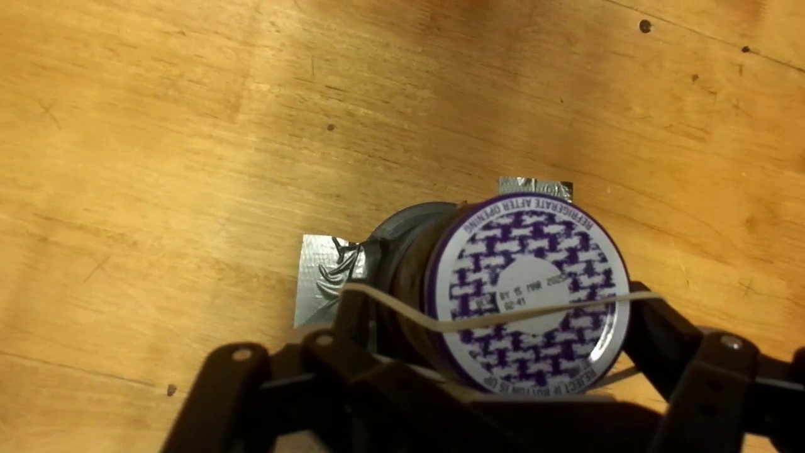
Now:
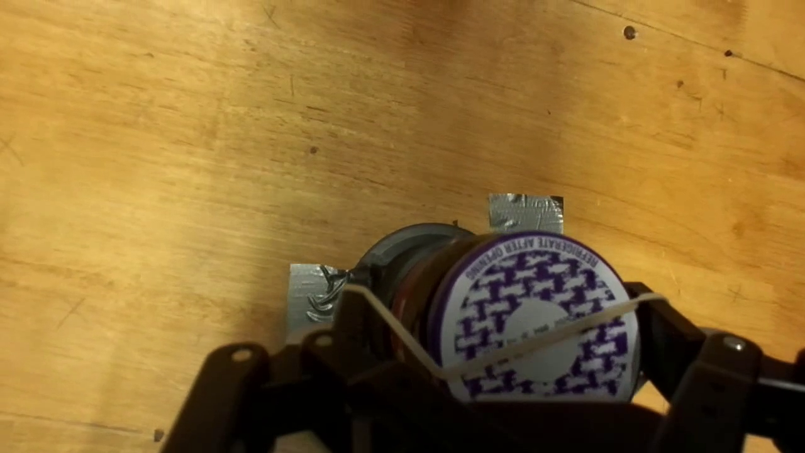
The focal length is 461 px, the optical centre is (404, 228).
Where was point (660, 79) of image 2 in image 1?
[674, 72]
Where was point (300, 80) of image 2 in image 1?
[320, 60]
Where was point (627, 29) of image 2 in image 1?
[643, 22]
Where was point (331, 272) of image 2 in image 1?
[342, 244]
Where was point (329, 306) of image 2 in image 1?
[339, 276]
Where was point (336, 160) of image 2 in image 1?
[352, 138]
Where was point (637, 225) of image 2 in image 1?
[647, 214]
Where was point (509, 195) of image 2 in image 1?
[519, 179]
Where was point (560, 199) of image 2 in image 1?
[569, 184]
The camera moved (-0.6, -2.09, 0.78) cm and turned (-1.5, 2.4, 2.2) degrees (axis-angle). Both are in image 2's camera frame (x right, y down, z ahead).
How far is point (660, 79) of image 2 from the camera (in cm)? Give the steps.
In image 1: (674, 72)
Lens distortion: small
Corrected for the turn = (674, 72) rotated by (1.5, -2.4, -2.2) degrees = (645, 52)
Disparity in y = 52 - 79 = -27 px
Pixels from centre = 52 - 228 = -176 px
Depth = (focal length × move down - pixels from centre × move ahead) / disparity = (461 × (-2.09) - (-176) × 0.78) / (-27) = (-963.49 - (-137.28)) / (-27) = -826.21 / (-27) = 30.6 cm
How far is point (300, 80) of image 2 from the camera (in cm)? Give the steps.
In image 1: (320, 60)
Lens distortion: small
Corrected for the turn = (320, 60) rotated by (1.5, -2.4, -2.2) degrees = (292, 48)
Disparity in y = 48 - 80 = -32 px
Pixels from centre = 48 - 228 = -180 px
Depth = (focal length × move down - pixels from centre × move ahead) / disparity = (461 × (-2.09) - (-180) × 0.78) / (-32) = (-963.49 - (-140.4)) / (-32) = -823.09 / (-32) = 25.7 cm
